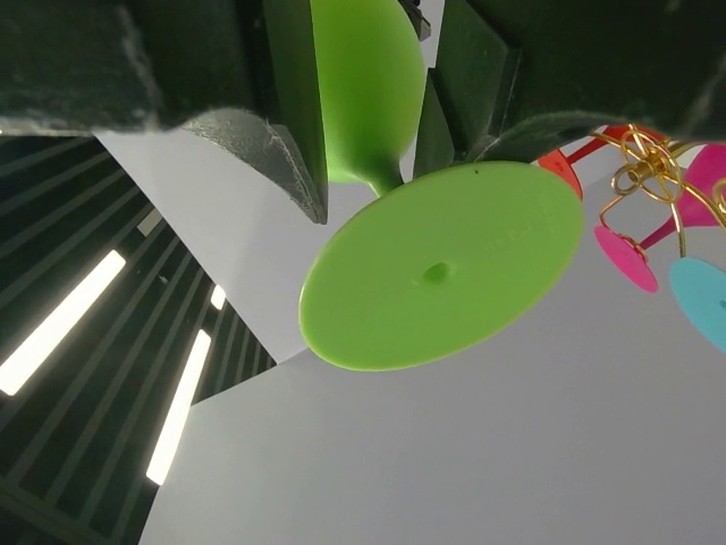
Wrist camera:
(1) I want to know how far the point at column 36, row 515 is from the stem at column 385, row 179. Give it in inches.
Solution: 81.1 inches.
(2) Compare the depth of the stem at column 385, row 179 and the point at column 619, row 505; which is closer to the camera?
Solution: The stem at column 385, row 179.
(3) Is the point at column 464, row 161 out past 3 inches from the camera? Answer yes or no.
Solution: Yes.
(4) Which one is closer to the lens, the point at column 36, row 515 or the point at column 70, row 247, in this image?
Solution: The point at column 36, row 515.
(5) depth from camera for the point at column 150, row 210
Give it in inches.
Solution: 135.9 inches.
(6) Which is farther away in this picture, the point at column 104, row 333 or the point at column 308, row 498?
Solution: The point at column 104, row 333.
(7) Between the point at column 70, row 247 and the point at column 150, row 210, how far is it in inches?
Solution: 39.5 inches.
